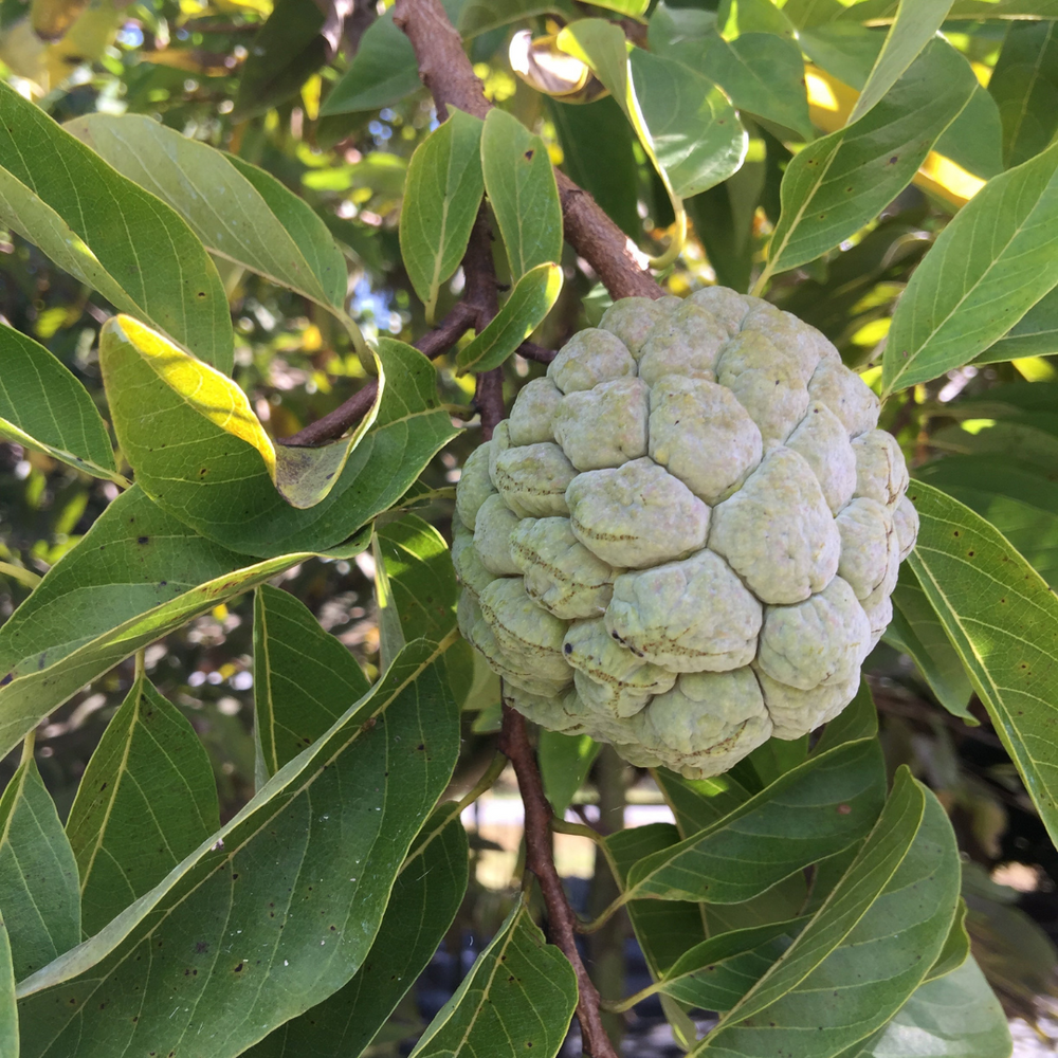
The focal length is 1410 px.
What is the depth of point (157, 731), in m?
0.307
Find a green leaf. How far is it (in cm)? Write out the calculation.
Position in the image: (242, 458)
Opposite edges: (115, 423), (420, 471)
Size in the image = sqrt((420 - 115)**2 + (471 - 423)**2) = 309 px
True size ~ 5.7 cm
Depth = focal length * true size / size in the image = 1410 * 5.7 / 309 = 26.0 cm
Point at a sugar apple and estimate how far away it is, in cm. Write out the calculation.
Position in the image: (686, 532)
Opposite edges: (588, 731), (787, 312)
Size in the image = sqrt((787 - 588)**2 + (731 - 312)**2) = 464 px
True size ~ 8.5 cm
Depth = focal length * true size / size in the image = 1410 * 8.5 / 464 = 25.8 cm
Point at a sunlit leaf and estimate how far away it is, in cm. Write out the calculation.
Position in the image: (139, 805)
Opposite edges: (98, 930), (168, 704)
Size in the image = sqrt((168 - 98)**2 + (930 - 704)**2) = 237 px
True size ~ 5.1 cm
Depth = focal length * true size / size in the image = 1410 * 5.1 / 237 = 30.3 cm
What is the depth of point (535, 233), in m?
0.319
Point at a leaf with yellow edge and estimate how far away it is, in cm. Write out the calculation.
Position in the image: (235, 411)
Opposite edges: (104, 328), (336, 476)
Size in the image = sqrt((336 - 104)**2 + (476 - 328)**2) = 275 px
True size ~ 4.8 cm
Depth = focal length * true size / size in the image = 1410 * 4.8 / 275 = 24.6 cm
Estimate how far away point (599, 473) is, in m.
0.257
